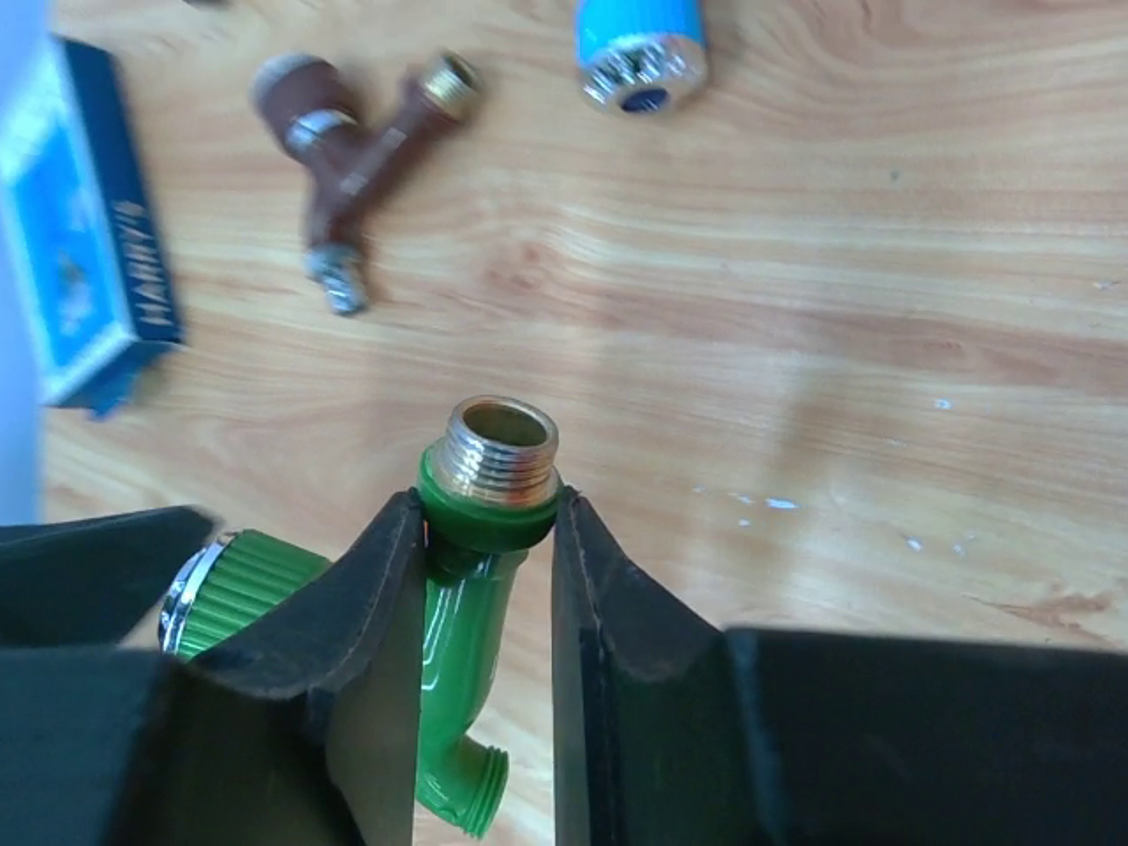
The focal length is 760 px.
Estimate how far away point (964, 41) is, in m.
0.197
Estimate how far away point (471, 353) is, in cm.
30.4
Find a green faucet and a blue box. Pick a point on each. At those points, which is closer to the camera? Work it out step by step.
Green faucet: at (487, 476), depth ≈ 13.2 cm
Blue box: at (87, 251), depth ≈ 42.8 cm
Depths: 13.2 < 42.8
Closer: green faucet
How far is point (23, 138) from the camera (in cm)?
46.4
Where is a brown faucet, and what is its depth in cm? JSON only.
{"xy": [356, 159], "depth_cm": 30.6}
